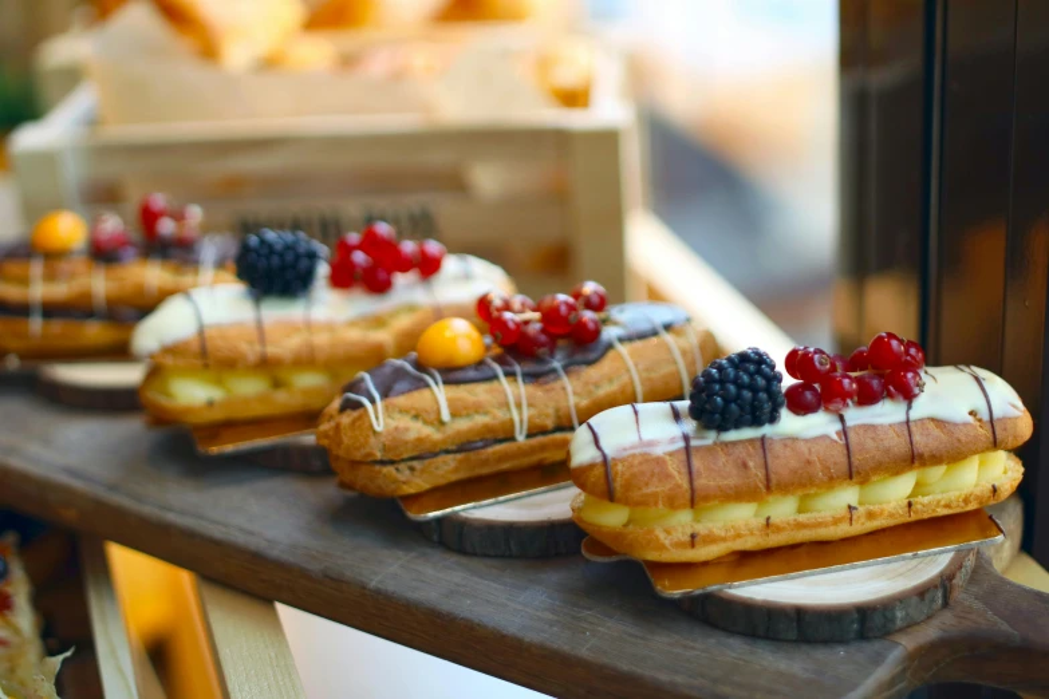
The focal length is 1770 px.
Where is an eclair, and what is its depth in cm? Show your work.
Position in the image: (795, 461)
Endpoints: (574, 501), (1028, 429)
Size in the image = √((1028 - 574)² + (501 - 429)²) = 460 px
True size ≈ 14.0 cm
Depth = focal length · true size / size in the image = 1770 · 14.0 / 460 = 53.9 cm
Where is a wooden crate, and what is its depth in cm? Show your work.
Position in the image: (363, 176)
Endpoints: (10, 149), (631, 197)
Size in the image = √((631 - 10)² + (197 - 149)²) = 623 px
True size ≈ 30.0 cm
Depth = focal length · true size / size in the image = 1770 · 30.0 / 623 = 85.2 cm
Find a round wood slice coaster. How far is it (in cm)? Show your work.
Position in the image: (839, 600)
Endpoints: (691, 613), (967, 579)
Size in the image = √((967 - 691)² + (613 - 579)²) = 278 px
True size ≈ 8.2 cm
Depth = focal length · true size / size in the image = 1770 · 8.2 / 278 = 52.2 cm
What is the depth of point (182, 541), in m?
0.63
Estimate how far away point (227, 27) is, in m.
0.89
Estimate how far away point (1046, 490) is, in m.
0.59
